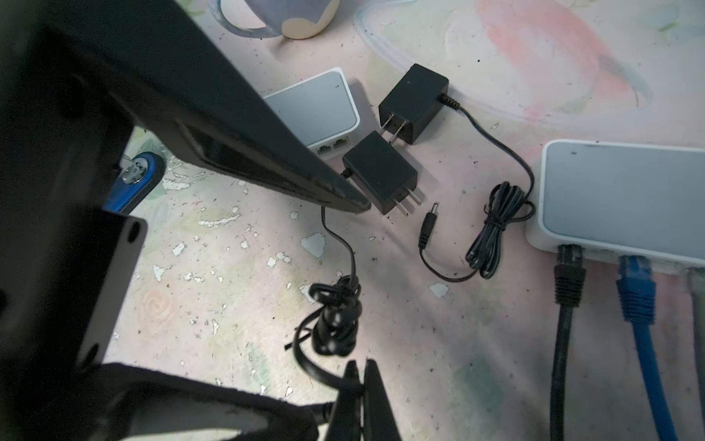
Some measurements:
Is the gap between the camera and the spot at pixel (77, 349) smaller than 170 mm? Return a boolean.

true

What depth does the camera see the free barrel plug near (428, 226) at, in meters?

0.184 m

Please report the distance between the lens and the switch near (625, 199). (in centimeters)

15.1 cm

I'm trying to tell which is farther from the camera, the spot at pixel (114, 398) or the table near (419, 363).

the table near (419, 363)

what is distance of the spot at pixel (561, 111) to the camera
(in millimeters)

203 mm

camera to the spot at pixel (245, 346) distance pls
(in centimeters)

18.7 cm

